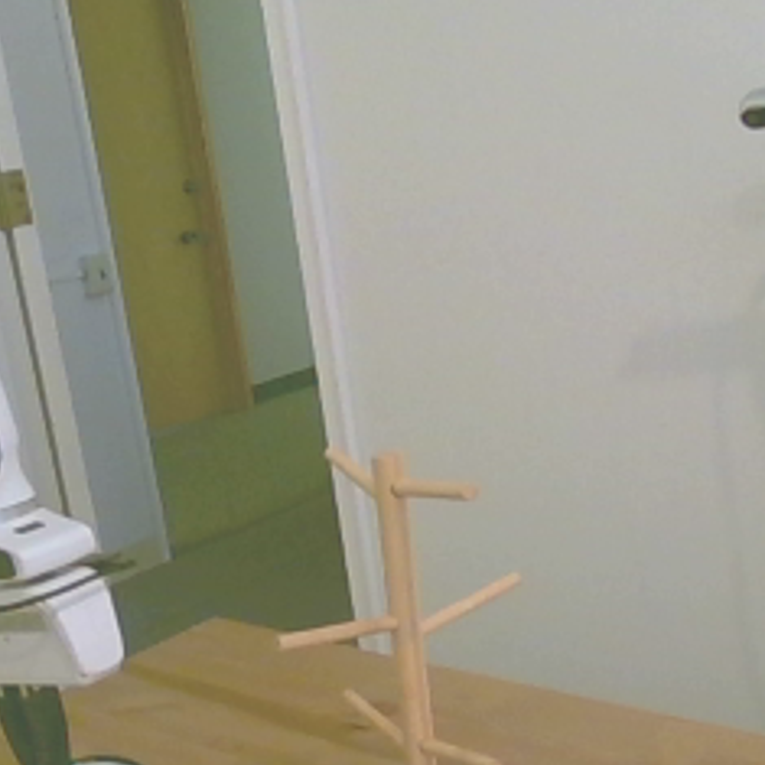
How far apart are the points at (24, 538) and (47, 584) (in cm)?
3.7
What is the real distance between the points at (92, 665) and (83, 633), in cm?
2.3
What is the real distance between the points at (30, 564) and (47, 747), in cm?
15.8
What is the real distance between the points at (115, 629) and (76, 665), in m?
0.04
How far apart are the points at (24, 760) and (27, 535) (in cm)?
17.9
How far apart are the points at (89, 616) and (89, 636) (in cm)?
1.3
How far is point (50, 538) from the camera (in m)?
0.86
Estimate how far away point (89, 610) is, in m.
0.86
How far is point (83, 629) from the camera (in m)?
0.85
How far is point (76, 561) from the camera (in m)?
0.87
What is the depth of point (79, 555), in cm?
87.1
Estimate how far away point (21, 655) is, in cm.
88.8
